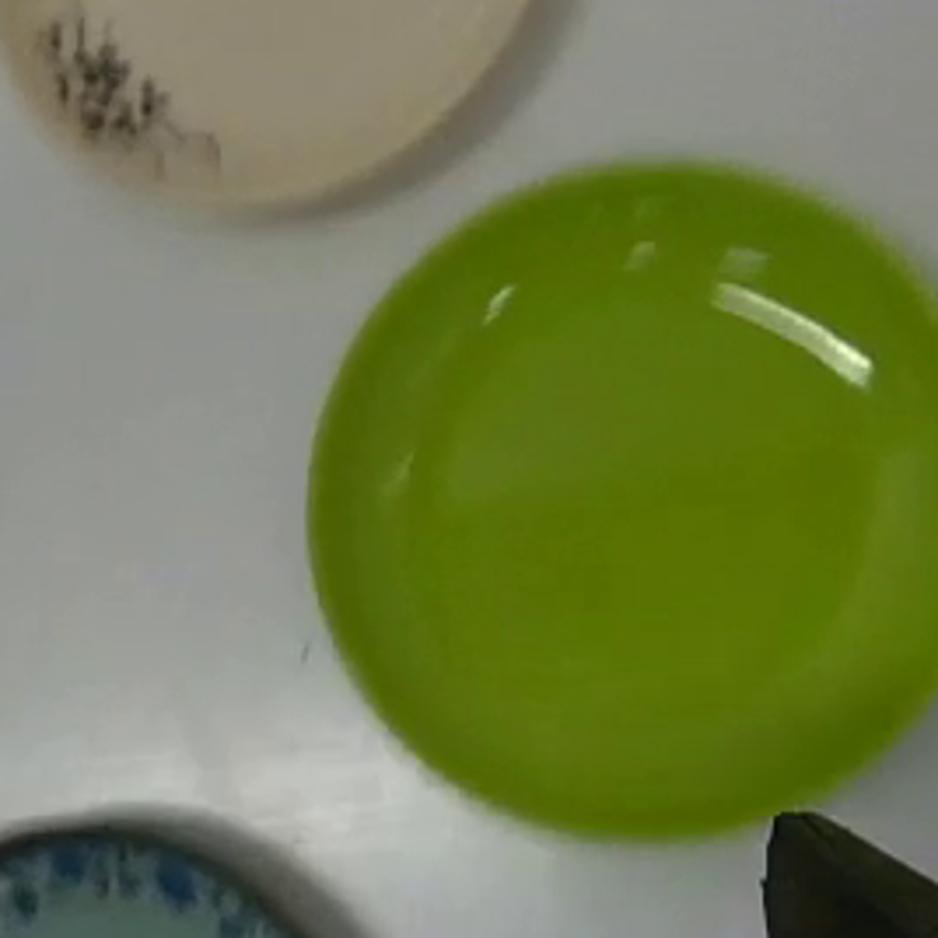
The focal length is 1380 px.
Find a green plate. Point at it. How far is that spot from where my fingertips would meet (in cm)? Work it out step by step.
Where the fingertips would meet: at (364, 842), depth ≈ 14.9 cm
Green plate: at (656, 474), depth ≈ 31.3 cm
Forward = object depth - fingertip depth = 31.3 - 14.9 = 16.4 cm
Right of the fingertips ≈ 6.0 cm
Down from the fingertips ≈ -6.3 cm
Straight-line distance = sqrt(forward^2 + right^2 + down^2) = sqrt(16.4^2 + 6.0^2 + (-6.3)^2) = 18.6 cm
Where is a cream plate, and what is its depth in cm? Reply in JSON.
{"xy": [243, 19], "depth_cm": 34.9}
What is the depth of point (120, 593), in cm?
35.2
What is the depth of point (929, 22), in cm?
30.7
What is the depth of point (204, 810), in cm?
34.4
